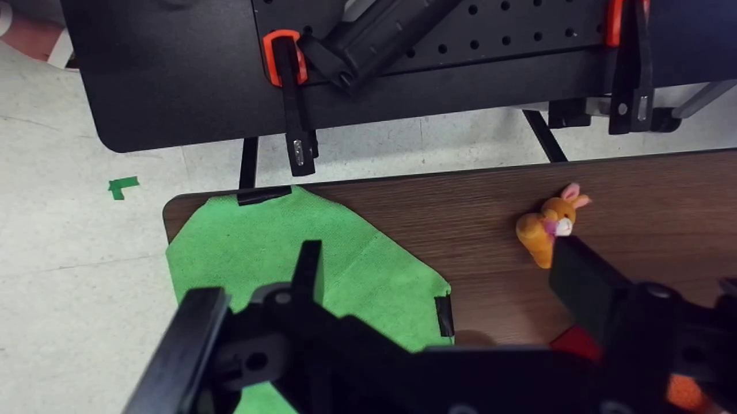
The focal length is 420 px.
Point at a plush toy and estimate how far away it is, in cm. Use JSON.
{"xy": [536, 237], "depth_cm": 41.1}
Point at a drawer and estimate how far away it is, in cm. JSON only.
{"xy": [578, 341], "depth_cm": 46.6}
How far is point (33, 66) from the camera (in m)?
0.99
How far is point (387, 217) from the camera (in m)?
0.42
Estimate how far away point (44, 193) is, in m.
1.06
